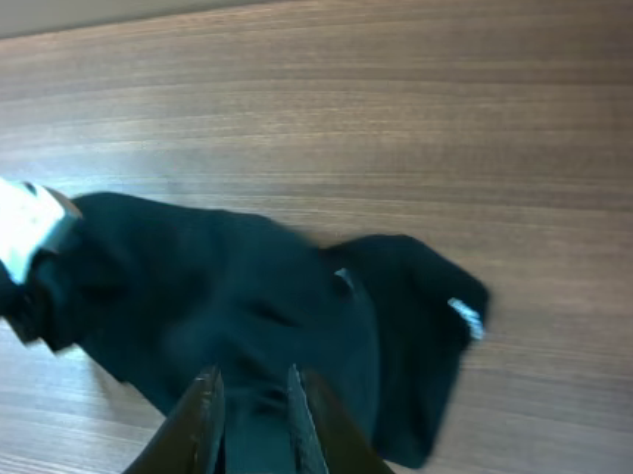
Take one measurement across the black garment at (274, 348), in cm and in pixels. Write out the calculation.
Actual size: about 32.9 cm
Edge pixels: (75, 319), (455, 376)
Apparent size = sqrt((455 - 75)^2 + (376 - 319)^2) = 384 px
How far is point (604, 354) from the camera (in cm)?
37.0
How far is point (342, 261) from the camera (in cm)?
43.3
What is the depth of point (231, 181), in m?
0.498
